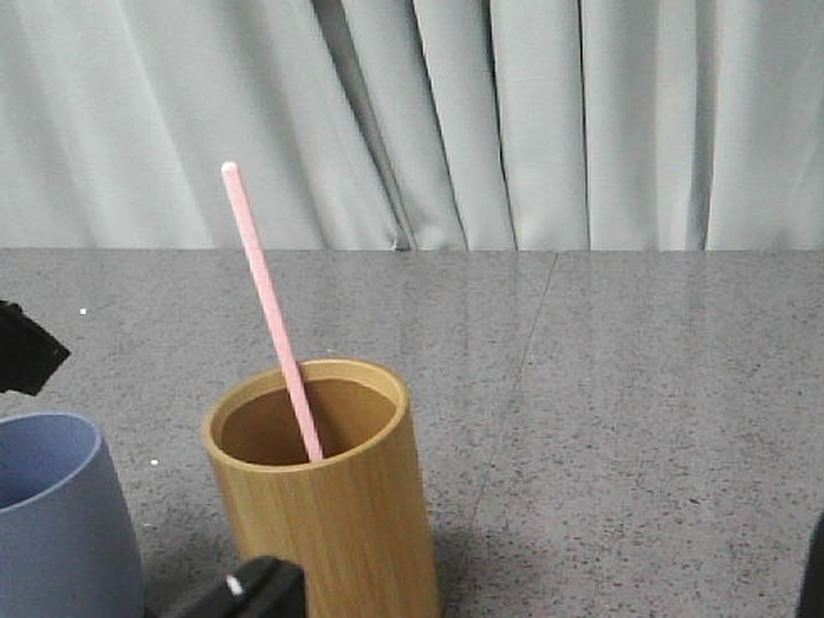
Q: Pushing the smooth periwinkle-blue cup from its left side in the image, would it travel toward the edge or the middle of the photo?
(A) the middle
(B) the edge
A: A
Q: Is the smooth periwinkle-blue cup neither right of the centre nor in the exact middle of the photo?
(A) yes
(B) no
A: A
